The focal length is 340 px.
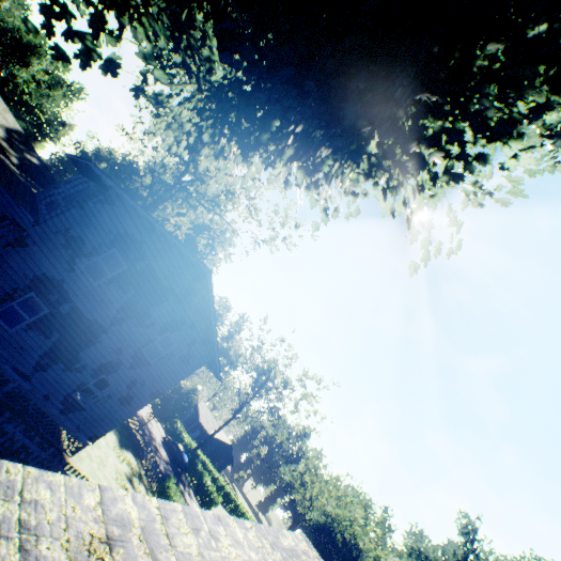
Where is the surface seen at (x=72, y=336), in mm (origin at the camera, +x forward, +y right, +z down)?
(14271, -9056, 2416)

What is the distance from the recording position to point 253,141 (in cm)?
927

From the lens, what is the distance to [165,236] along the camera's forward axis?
15301 millimetres

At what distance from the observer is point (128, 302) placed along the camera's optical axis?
1527 cm

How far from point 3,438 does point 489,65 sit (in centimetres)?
1484

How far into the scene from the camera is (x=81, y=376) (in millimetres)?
15046

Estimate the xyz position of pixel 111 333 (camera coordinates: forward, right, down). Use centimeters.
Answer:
(1525, -780, 247)

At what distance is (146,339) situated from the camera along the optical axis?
53.6 feet

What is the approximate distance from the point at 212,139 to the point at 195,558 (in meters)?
9.68

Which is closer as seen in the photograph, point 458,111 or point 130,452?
point 458,111

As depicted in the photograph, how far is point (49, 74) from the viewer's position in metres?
72.6

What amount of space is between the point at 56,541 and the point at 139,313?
1430cm

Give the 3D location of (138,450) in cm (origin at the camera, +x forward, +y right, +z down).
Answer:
(2754, -1190, 1416)

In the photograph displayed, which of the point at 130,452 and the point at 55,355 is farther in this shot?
the point at 130,452

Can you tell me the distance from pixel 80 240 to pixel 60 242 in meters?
0.71

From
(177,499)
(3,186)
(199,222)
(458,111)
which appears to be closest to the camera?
(458,111)

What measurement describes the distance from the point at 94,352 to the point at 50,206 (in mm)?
7058

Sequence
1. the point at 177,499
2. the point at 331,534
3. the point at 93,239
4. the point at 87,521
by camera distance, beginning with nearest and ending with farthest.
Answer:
the point at 87,521 < the point at 93,239 < the point at 177,499 < the point at 331,534

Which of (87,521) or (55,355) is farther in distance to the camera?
(55,355)

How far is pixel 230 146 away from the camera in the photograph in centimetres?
964

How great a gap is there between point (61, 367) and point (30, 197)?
27.5ft

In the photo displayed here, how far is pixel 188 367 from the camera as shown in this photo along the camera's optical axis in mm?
18261

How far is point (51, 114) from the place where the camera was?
73.6m
